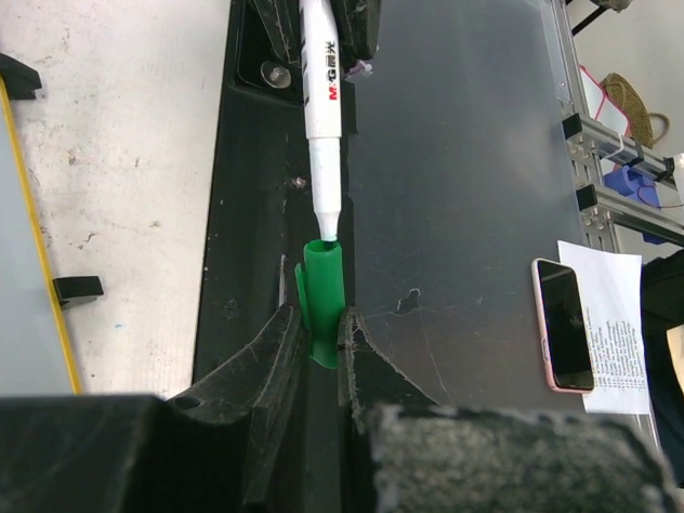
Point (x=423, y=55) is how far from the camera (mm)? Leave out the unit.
572
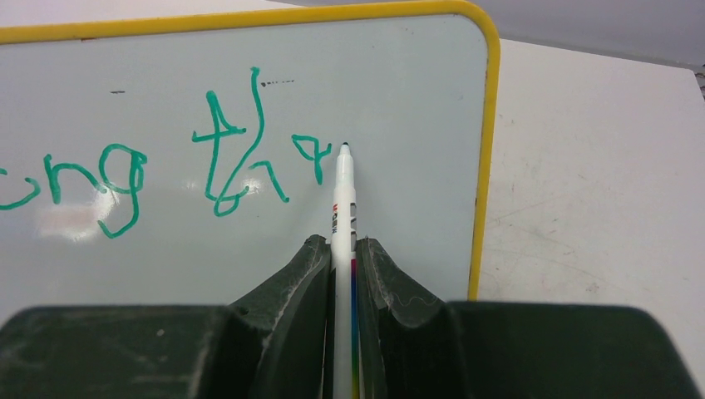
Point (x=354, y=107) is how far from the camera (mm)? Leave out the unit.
170
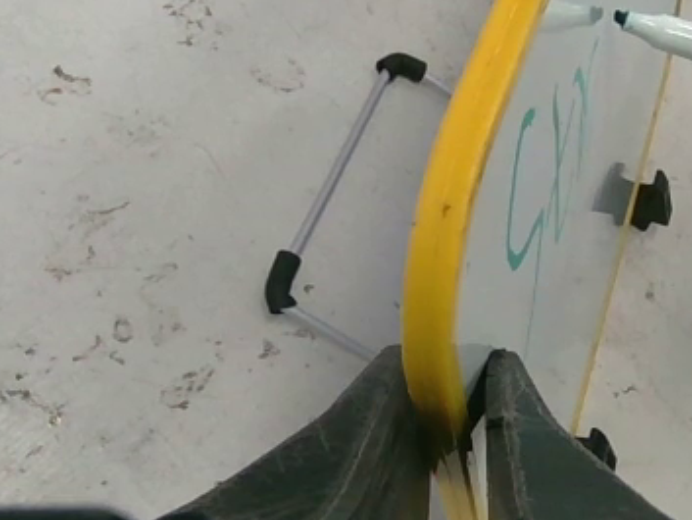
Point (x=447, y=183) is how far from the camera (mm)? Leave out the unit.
110
